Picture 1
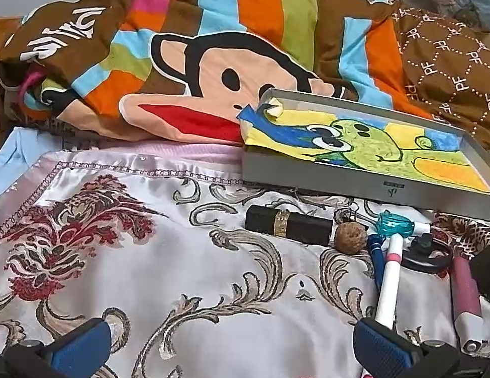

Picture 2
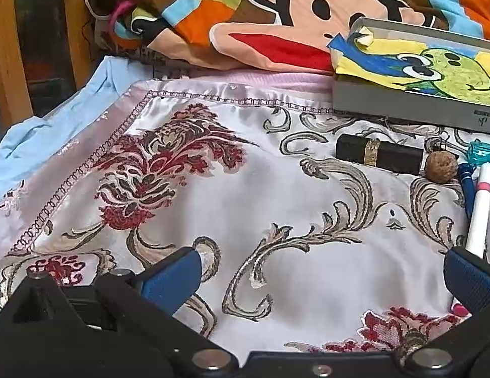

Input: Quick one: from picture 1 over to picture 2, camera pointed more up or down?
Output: down
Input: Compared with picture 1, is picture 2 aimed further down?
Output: yes
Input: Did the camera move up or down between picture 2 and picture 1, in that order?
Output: up
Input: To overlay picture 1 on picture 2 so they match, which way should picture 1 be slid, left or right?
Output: right
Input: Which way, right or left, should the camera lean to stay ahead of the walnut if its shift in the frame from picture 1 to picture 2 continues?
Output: right
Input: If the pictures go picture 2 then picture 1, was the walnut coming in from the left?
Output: no
